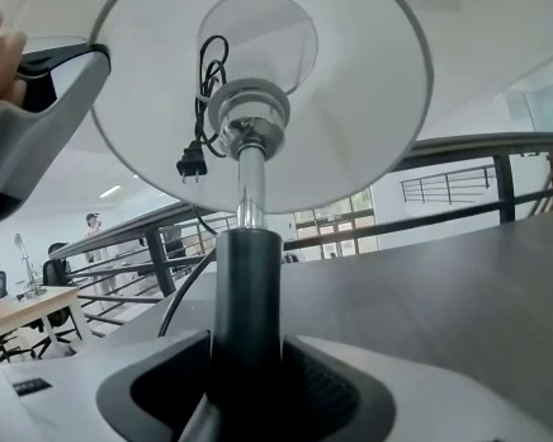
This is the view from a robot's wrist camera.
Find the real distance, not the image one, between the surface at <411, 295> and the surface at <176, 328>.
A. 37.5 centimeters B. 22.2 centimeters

A

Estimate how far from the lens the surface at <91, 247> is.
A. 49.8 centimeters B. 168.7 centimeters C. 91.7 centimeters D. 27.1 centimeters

C

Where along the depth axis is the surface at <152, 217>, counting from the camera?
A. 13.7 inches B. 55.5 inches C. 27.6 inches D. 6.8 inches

C

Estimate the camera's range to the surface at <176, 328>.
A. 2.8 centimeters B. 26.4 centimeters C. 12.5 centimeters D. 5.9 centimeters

B

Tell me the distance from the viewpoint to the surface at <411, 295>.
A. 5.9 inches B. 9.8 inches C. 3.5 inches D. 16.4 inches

B

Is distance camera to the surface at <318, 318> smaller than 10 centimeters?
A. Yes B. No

B

